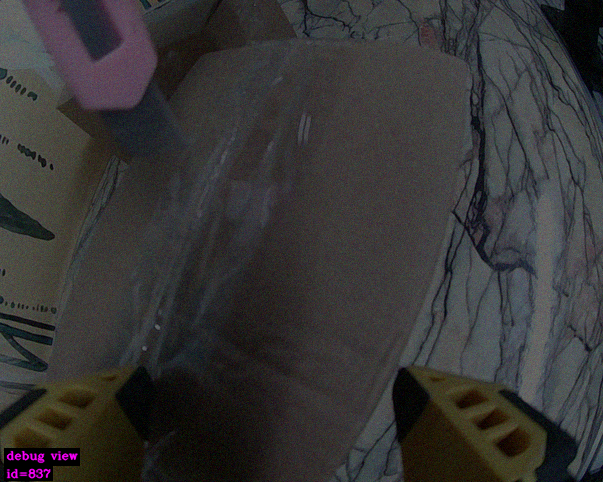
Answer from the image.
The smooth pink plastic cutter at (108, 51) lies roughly ten centimetres from the fingertips.
